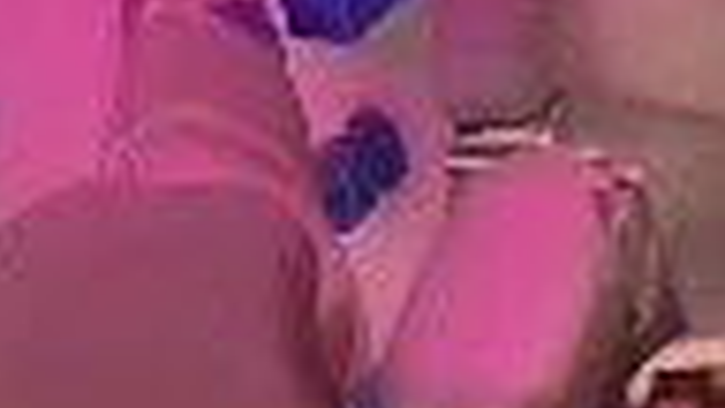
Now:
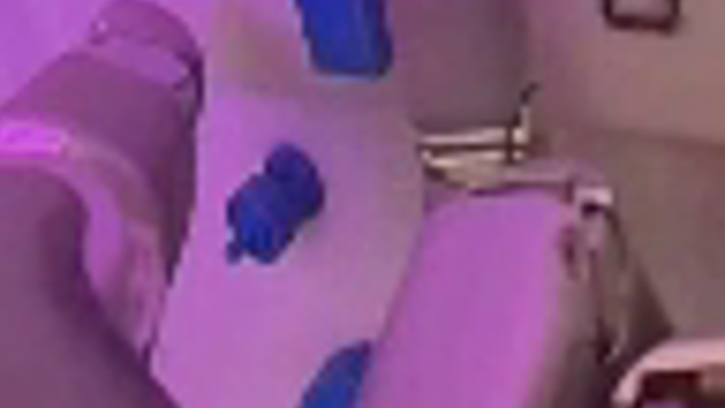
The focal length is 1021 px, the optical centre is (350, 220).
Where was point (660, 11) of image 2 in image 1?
out of view
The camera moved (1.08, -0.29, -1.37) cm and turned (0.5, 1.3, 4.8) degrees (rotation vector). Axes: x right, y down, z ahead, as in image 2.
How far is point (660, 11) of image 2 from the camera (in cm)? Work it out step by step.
Match in image 1: out of view, so can't triangulate
Depth ≈ 12.7 cm
